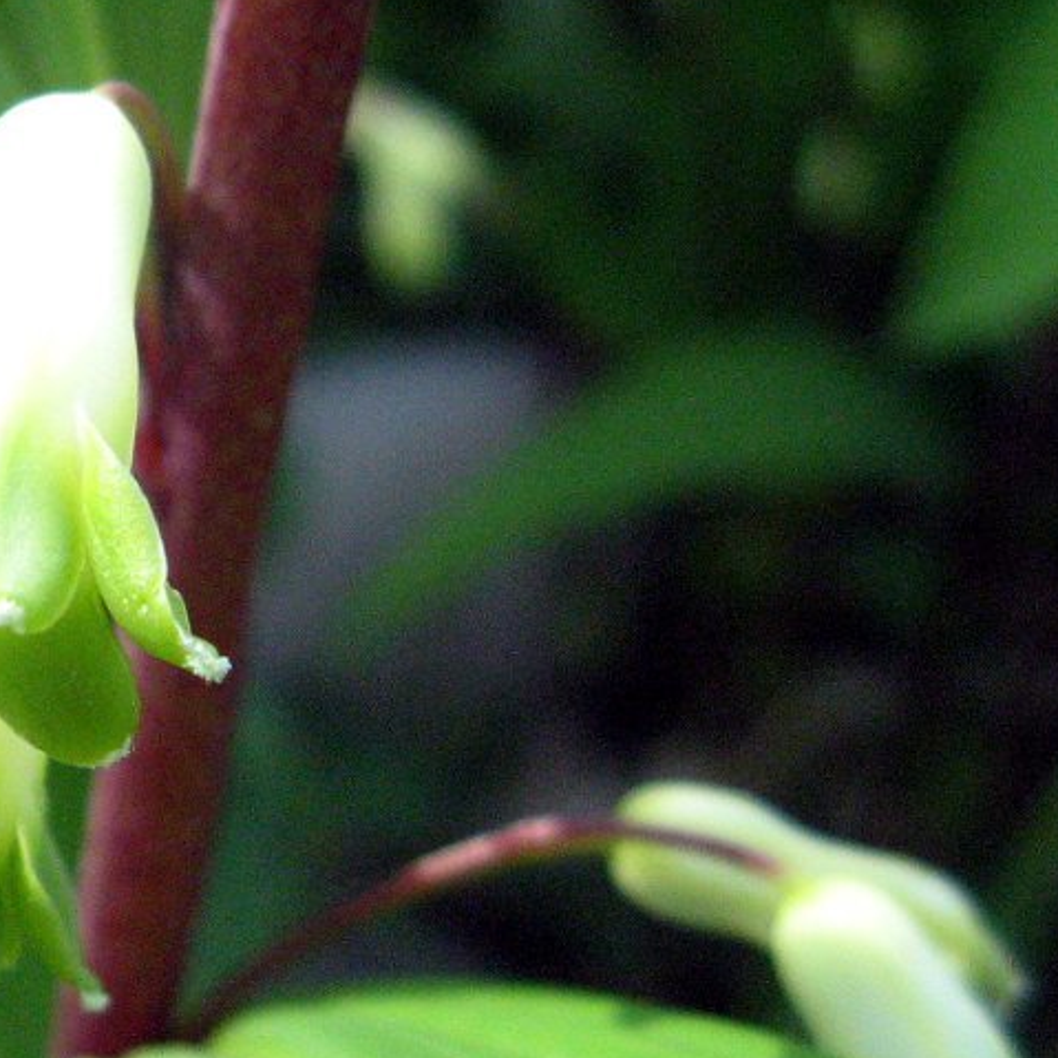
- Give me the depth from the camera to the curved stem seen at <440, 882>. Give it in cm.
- 9.9 cm
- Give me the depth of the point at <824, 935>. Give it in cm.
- 9.6 cm
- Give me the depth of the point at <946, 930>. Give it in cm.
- 9.9 cm
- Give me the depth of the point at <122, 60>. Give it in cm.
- 9.3 cm
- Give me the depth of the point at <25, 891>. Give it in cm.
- 8.0 cm
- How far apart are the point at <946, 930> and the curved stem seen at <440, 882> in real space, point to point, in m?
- 0.018 m
